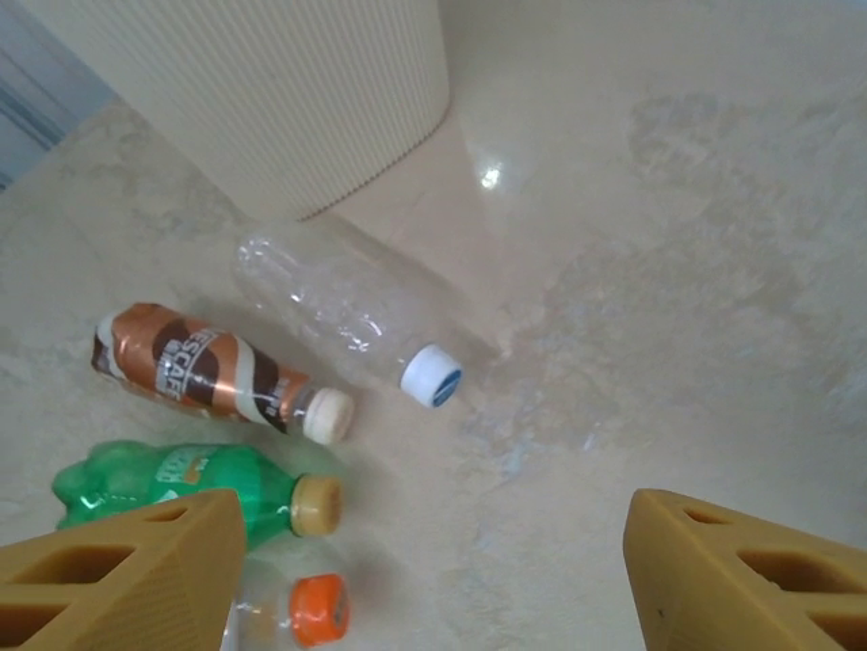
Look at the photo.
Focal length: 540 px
Would translating the green bottle in the image's +x direction increase its horizontal distance from the gripper?
(A) No (B) Yes
A
In the photo, is the green bottle further right or further left than the orange cap at (317, 600)?
(A) right (B) left
B
Ignoring horizontal offset, is the green bottle down or up from the orange cap at (317, 600) in the frame?
(A) up (B) down
A
